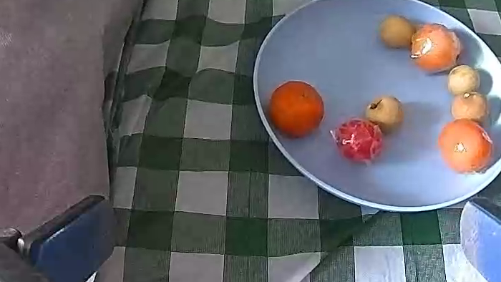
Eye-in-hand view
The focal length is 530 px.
The orange at (296, 104) vs the light blue bowl at (328, 46), which is nearer the lens?
Answer:
the orange
What's the depth to the red fruit at (360, 139)? Round it.
Answer:
about 34 centimetres
Give me the width of the orange at (296, 104), please. Round it.
Answer:
about 4 centimetres
What depth does the camera see the golden round fruit at (387, 114) at? Round it.
Answer:
about 36 centimetres
